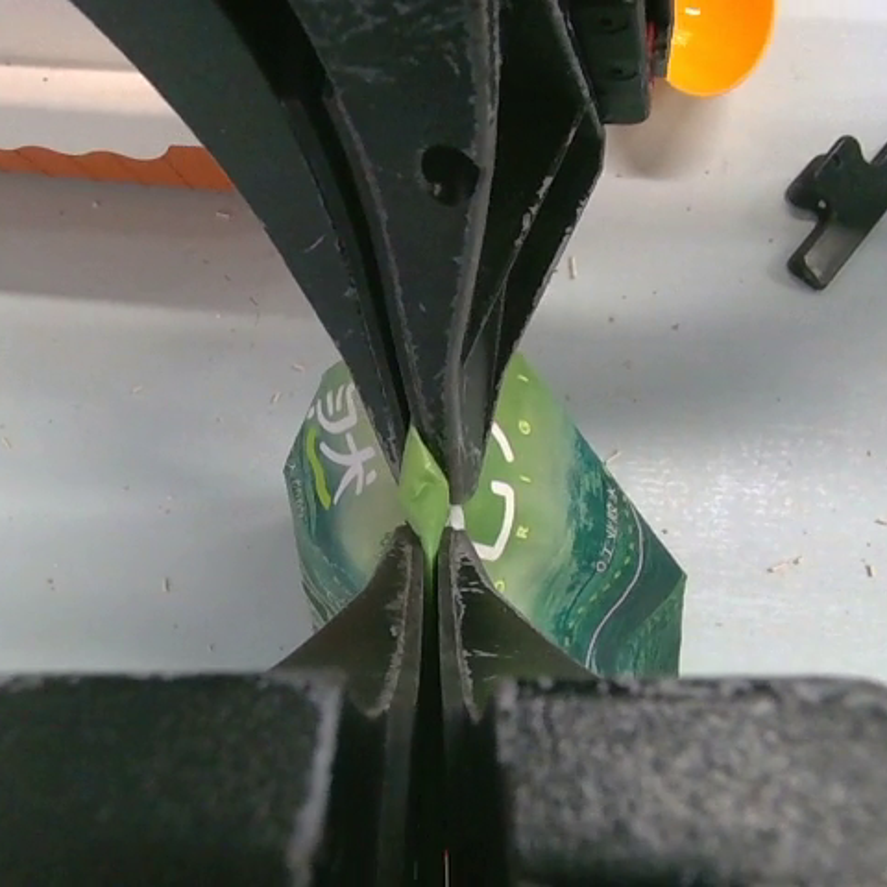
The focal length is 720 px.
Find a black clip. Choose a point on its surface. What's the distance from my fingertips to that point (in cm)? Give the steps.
Where the fingertips would meet: at (431, 535), depth ≈ 14.9 cm
Black clip: at (850, 193), depth ≈ 35.6 cm
Ahead = object depth - fingertip depth = 35.6 - 14.9 = 20.7 cm
Right of the fingertips ≈ 20.6 cm
Down from the fingertips ≈ -14.5 cm
Straight-line distance = √(ahead² + right² + down²) = √(20.7² + 20.6² + (-14.5)²) = 32.6 cm
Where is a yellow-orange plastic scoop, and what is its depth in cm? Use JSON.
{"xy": [719, 36], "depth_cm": 35.0}
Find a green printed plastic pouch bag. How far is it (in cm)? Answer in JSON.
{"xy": [568, 549], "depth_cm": 18.5}
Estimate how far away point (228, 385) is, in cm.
36.3
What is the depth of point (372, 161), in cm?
8.7
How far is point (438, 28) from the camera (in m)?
0.07
